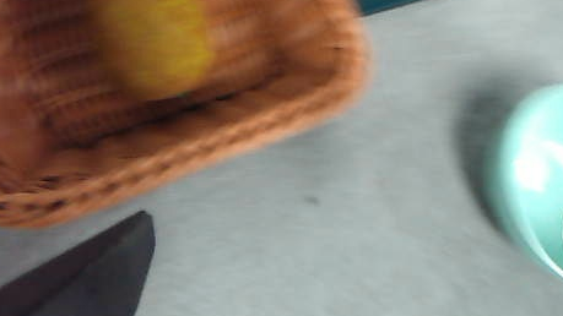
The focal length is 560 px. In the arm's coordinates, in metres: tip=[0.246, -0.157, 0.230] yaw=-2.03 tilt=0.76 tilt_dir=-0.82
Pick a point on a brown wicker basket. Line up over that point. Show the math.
Brown wicker basket: at (60, 147)
Spot straight below the gripper: (246, 266)
Error right in the image ≈ -0.097 m
Error up in the image ≈ 0.057 m
Image right, in the arm's axes = (cos(yaw), sin(yaw)) = (cos(-2.03), sin(-2.03)) = (-0.443, -0.896)
Image up, in the arm's axes = (-sin(yaw), cos(yaw)) = (0.896, -0.443)
Move = error right × image right + error up × image up = -0.097 × (-0.443, -0.896) + 0.057 × (0.896, -0.443) = (0.094, 0.062) m
Target = tip + move = (0.246, -0.157) + (0.094, 0.062) = (0.340, -0.095) m
Length of the move = √(0.094² + 0.062²) = 0.113 m
Already lined up (within 0.02 m)? 0.113 ≥ 0.02, so no
